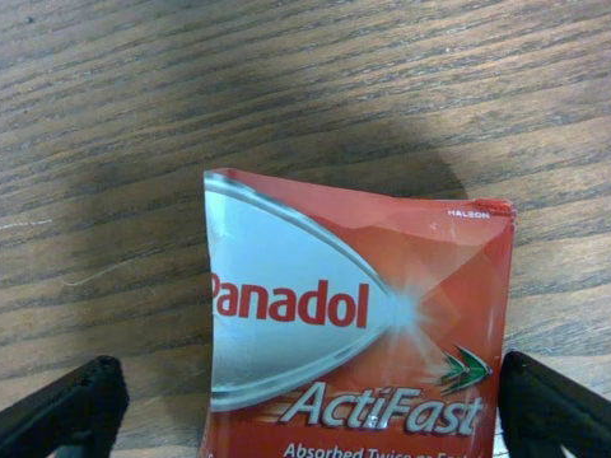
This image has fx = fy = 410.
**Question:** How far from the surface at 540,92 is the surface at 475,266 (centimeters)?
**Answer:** 6.7 centimeters

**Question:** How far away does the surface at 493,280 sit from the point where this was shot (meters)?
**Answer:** 0.087 meters

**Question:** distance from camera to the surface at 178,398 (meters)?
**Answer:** 0.119 meters

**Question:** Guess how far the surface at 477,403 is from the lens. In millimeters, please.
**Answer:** 83 millimeters

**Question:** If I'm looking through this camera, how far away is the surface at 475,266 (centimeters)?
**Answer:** 8.6 centimeters

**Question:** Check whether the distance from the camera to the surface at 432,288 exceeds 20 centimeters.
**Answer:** no

